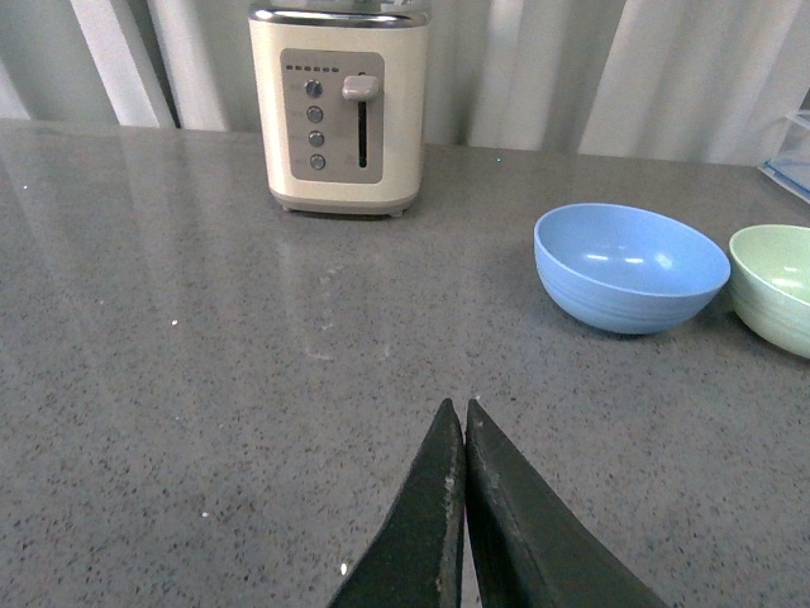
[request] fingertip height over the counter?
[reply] 142 mm
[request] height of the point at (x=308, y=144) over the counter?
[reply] 81 mm
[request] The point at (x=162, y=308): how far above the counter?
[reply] 0 mm
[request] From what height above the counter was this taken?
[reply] 218 mm
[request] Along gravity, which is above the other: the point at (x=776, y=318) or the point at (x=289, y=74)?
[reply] the point at (x=289, y=74)
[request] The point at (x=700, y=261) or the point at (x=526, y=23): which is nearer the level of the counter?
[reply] the point at (x=700, y=261)
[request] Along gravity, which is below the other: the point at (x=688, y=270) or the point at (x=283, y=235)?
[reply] the point at (x=283, y=235)
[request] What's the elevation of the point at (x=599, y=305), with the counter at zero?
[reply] 38 mm
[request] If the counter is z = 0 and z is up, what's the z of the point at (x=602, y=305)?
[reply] 39 mm
